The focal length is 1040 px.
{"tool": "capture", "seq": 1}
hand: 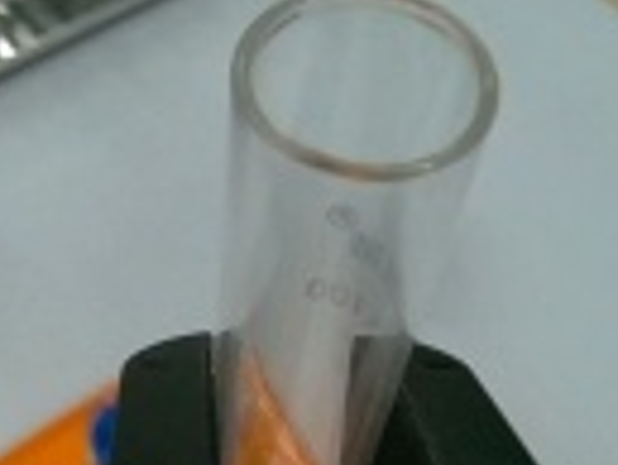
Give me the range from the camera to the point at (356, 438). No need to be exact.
84 millimeters

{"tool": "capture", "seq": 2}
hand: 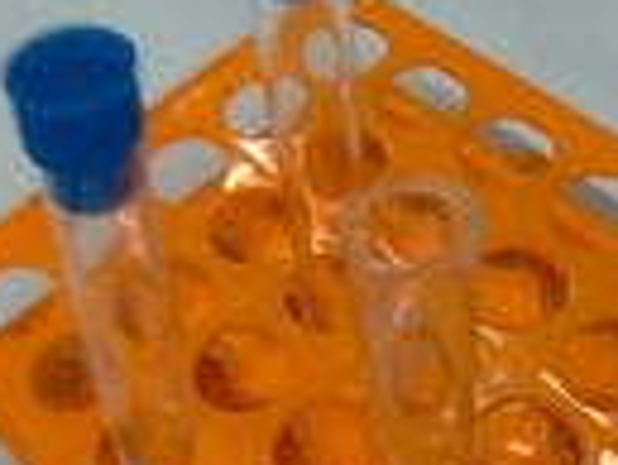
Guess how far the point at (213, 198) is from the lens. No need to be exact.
208 millimeters

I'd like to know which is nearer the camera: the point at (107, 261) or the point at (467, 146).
the point at (107, 261)

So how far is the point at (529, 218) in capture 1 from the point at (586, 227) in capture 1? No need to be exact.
19 millimeters

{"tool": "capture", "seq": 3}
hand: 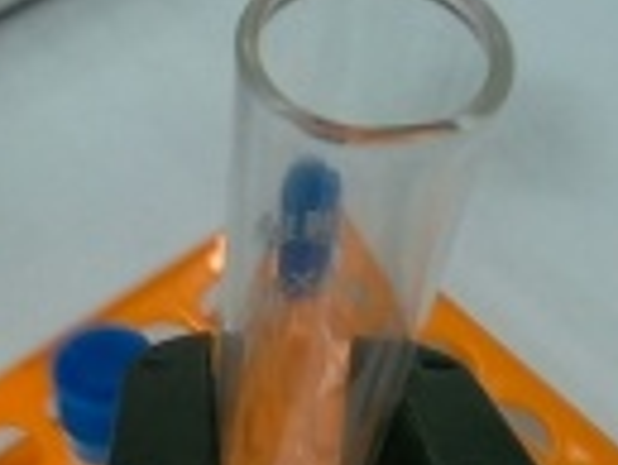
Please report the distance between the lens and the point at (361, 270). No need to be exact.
66 millimeters

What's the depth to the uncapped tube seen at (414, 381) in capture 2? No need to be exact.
127 millimeters

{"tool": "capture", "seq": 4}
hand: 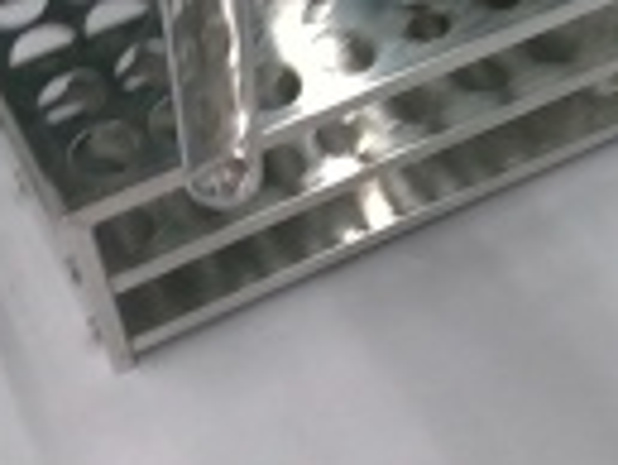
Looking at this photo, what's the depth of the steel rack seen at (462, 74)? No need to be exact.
318 millimeters

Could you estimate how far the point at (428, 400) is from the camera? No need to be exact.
302 millimeters

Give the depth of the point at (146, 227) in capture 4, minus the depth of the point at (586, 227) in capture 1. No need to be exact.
-85 millimeters

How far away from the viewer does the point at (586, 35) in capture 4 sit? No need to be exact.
328 millimeters

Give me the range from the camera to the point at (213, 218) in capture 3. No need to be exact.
332 millimeters

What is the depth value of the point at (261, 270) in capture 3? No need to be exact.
69 millimeters

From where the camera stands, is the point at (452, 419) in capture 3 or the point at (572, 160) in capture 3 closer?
the point at (452, 419) in capture 3

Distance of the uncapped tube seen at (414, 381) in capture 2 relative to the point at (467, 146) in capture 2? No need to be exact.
93 millimeters

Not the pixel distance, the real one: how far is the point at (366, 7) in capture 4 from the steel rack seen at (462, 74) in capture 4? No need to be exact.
37 millimeters

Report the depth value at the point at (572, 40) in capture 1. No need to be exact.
438 millimeters

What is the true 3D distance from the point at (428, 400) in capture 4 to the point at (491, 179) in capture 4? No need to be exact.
78 millimeters

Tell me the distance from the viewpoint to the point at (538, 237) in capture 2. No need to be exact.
194 millimeters

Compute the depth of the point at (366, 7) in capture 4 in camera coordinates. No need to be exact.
302 millimeters

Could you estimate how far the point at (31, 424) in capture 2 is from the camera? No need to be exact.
182 millimeters

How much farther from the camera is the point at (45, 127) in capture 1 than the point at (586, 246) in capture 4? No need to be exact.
57 millimeters

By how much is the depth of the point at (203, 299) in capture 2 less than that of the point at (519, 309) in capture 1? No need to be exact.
154 millimeters

